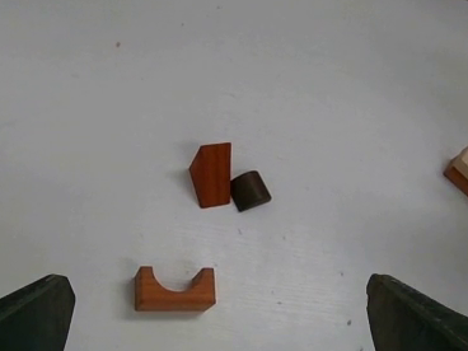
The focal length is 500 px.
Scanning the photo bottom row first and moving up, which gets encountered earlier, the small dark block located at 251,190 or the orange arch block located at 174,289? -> The orange arch block
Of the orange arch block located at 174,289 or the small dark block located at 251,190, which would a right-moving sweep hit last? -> The small dark block
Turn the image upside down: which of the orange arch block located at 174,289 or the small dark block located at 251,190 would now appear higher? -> The orange arch block
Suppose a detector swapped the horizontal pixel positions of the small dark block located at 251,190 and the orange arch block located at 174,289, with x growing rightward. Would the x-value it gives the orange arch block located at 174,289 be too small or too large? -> Too large
